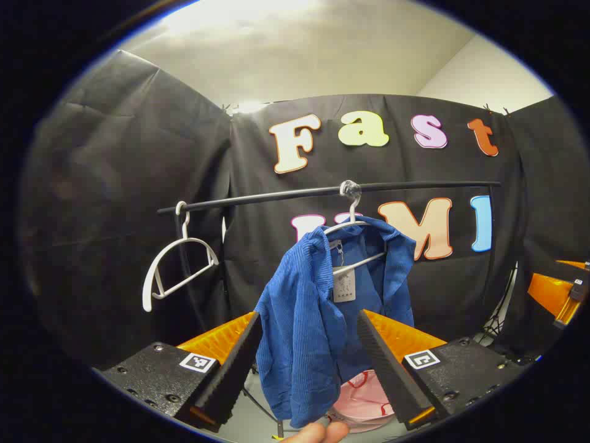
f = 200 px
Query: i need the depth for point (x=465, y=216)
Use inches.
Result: 25.5
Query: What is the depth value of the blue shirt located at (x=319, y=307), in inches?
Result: 11.4
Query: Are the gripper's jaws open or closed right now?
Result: Open.
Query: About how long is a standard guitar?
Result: A standard full-size guitar is about one metre long.
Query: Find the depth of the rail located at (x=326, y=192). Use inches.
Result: 14.7
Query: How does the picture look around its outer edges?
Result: Dark, with a rounded fisheye border.
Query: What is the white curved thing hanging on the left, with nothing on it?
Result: It is an empty white clothes hanger.
